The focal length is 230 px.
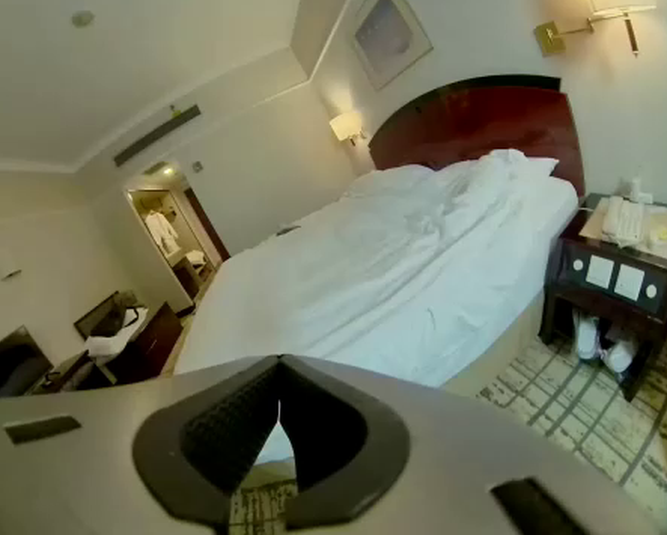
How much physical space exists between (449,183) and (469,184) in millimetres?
221

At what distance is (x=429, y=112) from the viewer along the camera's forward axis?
4.804 feet

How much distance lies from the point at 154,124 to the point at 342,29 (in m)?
2.789

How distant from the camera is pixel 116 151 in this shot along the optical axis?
6.880ft

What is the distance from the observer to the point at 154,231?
3.003 metres

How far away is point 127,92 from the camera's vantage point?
1.497m

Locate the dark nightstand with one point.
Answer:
(622, 278)

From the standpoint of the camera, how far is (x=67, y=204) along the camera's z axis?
173.5 cm

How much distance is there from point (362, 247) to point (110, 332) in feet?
8.799

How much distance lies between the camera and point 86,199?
6.935 ft

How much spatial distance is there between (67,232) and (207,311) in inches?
108.09

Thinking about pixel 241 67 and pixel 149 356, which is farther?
pixel 241 67

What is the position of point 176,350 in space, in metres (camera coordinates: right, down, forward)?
(-1.819, 1.070, 2.279)

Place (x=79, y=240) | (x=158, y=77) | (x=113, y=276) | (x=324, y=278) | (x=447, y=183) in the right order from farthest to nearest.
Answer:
1. (x=113, y=276)
2. (x=79, y=240)
3. (x=158, y=77)
4. (x=447, y=183)
5. (x=324, y=278)

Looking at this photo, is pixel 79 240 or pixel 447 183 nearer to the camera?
pixel 447 183

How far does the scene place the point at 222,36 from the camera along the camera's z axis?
162.3cm

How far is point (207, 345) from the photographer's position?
0.907 m

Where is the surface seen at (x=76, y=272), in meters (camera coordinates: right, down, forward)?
(-3.131, 0.179, 1.713)
